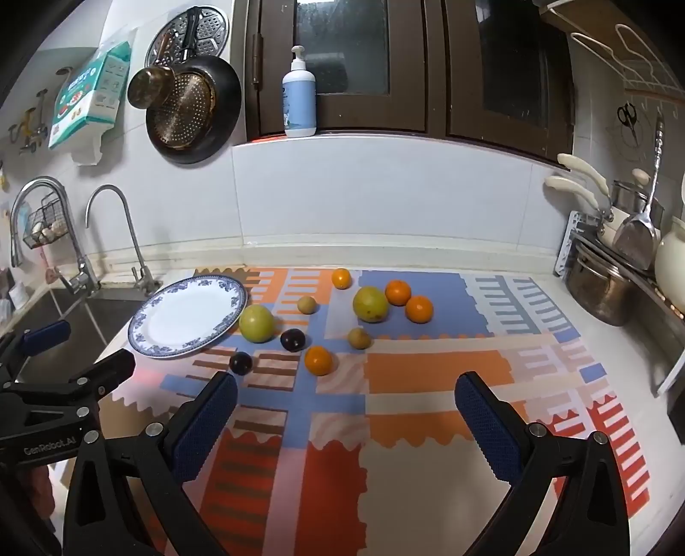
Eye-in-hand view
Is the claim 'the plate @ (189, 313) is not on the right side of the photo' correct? yes
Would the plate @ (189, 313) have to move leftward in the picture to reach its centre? no
